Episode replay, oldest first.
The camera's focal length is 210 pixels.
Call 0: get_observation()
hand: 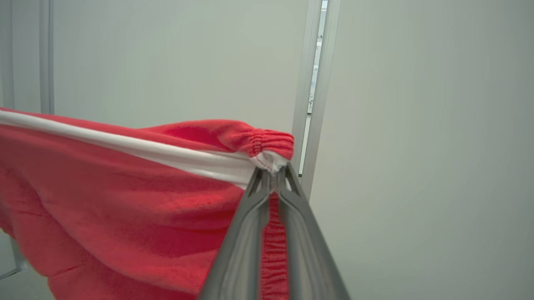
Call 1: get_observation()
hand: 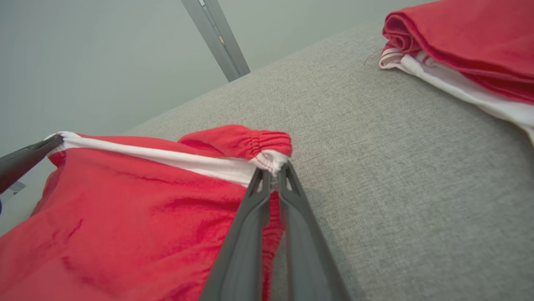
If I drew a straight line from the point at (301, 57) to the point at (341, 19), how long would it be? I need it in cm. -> 39.6 cm.
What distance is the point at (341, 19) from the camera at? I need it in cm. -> 54.9 cm.
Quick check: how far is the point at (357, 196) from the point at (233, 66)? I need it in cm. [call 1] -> 57.2 cm.
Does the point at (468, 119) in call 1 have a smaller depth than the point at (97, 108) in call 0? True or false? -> True.
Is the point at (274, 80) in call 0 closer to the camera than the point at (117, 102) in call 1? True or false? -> True.
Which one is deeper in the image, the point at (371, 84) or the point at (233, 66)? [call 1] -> The point at (233, 66).
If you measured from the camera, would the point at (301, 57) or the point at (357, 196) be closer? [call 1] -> The point at (357, 196).
